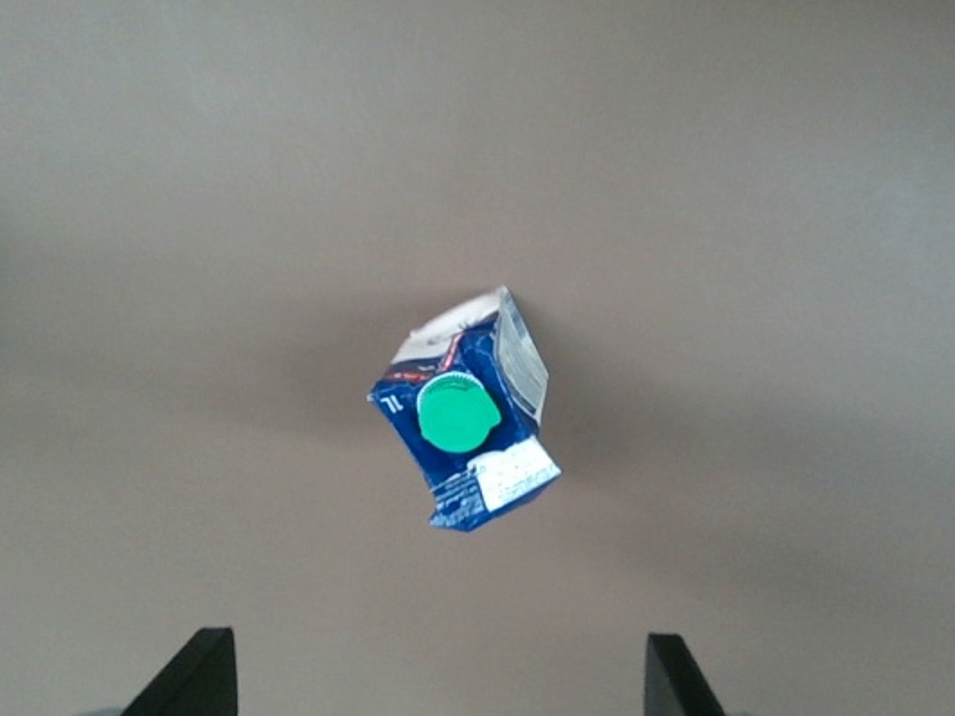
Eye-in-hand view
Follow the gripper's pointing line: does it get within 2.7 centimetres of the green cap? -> No.
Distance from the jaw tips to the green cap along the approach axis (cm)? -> Still 13.3 centimetres.
